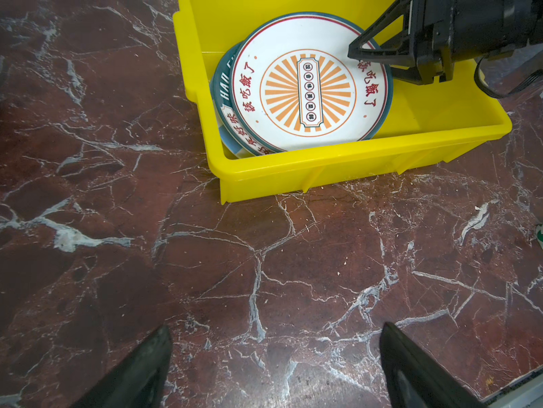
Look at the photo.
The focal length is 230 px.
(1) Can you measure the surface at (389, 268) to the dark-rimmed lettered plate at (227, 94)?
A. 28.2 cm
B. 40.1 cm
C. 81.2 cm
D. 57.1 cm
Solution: A
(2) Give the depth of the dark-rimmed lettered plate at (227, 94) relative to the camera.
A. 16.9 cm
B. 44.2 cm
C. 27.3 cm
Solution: C
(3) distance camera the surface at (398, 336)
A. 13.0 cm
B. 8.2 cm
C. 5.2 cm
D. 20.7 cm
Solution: B
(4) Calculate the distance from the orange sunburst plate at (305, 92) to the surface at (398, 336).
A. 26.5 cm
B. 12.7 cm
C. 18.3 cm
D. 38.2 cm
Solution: A
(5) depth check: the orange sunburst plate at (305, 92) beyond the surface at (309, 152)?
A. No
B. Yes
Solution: B
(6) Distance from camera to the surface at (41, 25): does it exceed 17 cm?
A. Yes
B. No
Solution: A
